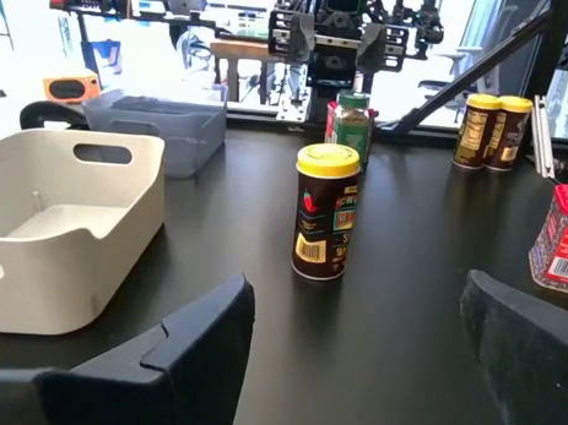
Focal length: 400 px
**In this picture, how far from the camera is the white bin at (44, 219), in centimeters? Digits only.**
41.0

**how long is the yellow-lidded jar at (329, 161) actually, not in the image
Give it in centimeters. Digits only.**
12.1

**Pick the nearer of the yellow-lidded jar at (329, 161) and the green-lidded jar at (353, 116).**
yellow-lidded jar

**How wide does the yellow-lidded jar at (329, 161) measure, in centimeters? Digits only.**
4.8

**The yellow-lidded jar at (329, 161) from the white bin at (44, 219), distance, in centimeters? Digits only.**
31.3

